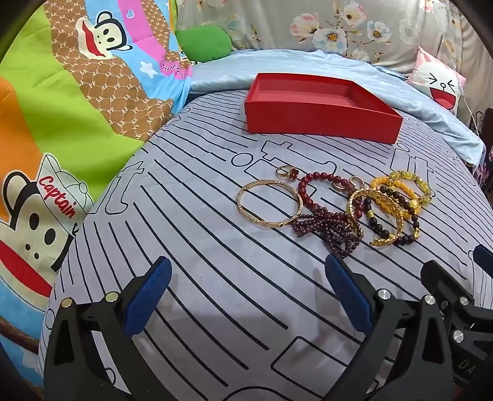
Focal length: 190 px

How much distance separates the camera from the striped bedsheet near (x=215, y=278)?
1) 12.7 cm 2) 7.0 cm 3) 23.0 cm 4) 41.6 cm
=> 1
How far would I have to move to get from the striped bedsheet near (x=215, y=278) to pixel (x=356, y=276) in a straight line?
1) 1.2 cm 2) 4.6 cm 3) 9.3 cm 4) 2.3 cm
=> 3
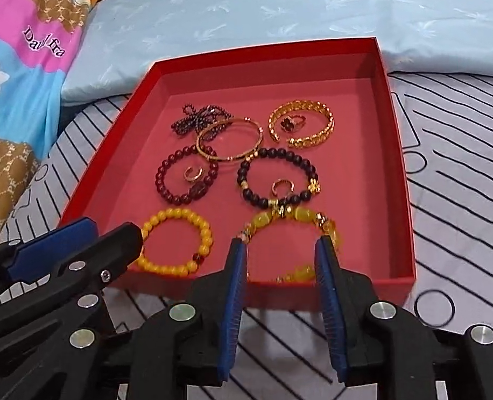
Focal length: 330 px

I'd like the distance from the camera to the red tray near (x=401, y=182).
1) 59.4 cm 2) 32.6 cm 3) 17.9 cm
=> 3
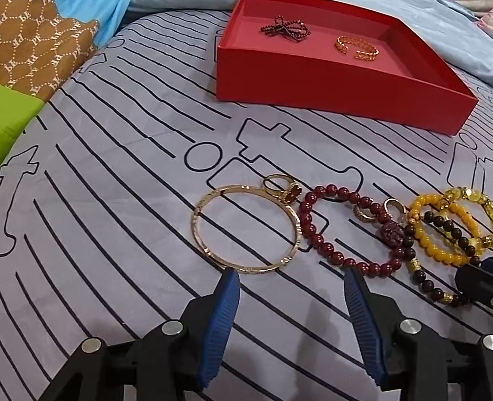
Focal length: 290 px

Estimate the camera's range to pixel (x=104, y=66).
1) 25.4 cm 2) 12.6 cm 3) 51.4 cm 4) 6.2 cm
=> 1
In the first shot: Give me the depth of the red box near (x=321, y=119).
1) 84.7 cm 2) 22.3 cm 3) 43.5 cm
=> 2
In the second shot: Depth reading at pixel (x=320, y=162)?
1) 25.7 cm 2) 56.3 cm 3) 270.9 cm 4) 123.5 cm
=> 1
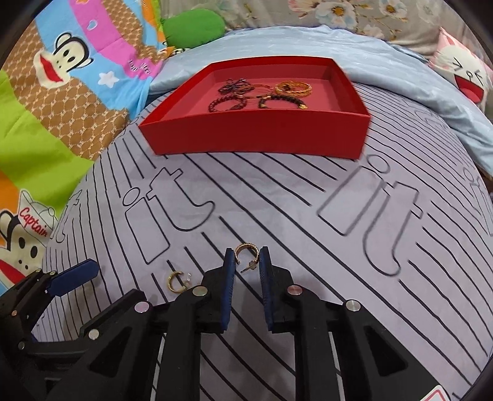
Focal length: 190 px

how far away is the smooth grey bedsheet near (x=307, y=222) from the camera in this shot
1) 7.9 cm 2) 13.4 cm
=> 2
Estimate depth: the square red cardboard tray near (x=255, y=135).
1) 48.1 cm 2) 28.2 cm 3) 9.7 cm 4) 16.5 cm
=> 4
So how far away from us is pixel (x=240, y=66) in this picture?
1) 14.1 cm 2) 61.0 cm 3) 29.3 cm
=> 3
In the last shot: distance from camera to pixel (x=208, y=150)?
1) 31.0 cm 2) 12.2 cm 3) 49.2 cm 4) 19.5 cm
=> 4
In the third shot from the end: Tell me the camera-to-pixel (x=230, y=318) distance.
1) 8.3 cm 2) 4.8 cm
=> 1
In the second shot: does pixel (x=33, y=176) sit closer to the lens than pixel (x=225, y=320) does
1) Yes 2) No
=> 2
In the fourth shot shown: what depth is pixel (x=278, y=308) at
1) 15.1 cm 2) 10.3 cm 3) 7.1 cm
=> 3
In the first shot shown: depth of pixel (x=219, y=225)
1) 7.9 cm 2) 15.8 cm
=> 2
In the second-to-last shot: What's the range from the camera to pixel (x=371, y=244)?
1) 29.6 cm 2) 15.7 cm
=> 2
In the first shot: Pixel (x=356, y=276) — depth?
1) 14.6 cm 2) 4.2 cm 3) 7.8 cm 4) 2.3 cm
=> 3
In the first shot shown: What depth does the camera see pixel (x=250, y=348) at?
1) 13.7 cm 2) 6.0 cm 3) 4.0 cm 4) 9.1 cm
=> 4
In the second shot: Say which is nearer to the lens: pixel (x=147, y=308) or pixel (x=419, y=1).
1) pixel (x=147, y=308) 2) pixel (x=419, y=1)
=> 1
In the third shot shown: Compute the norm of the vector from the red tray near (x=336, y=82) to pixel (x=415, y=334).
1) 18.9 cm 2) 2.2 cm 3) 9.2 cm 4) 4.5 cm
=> 1
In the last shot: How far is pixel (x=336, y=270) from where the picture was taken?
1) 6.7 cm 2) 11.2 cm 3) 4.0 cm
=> 2
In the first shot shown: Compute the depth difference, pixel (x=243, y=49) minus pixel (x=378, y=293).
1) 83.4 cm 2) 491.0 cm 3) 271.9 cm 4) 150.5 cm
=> 1
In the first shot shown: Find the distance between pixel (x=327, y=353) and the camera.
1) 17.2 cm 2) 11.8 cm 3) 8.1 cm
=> 3
